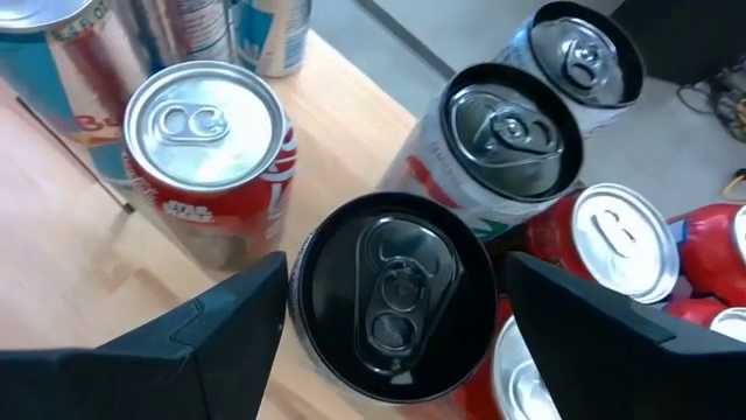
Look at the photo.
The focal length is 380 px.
For the fingers to point straight at the white can at [487, 158], how much horizontal and vertical travel is needed?

Right: 2.8 cm and up: 2.7 cm.

Looking at this frame, how far are the fingertips from the black-topped can at [392, 301]?

1.3 cm.

how far till the fingertips are even with the white can at [487, 158]

2.6 cm.

